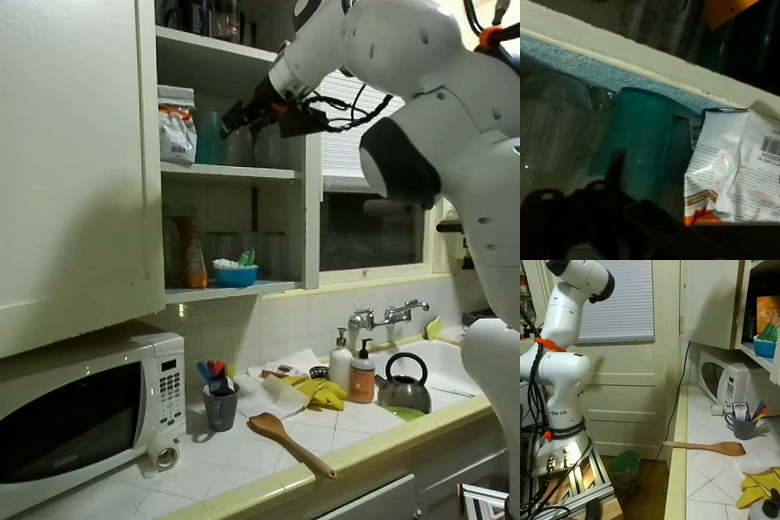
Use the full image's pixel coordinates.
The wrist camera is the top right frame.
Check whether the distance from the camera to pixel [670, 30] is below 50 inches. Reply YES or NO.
YES.
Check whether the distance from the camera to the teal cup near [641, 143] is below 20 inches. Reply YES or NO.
YES.
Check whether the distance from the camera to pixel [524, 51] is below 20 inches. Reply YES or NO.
YES.
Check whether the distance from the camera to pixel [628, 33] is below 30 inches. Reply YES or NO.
YES.
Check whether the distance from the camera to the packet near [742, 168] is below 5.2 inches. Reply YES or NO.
NO.
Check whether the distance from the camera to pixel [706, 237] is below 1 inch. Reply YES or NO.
NO.
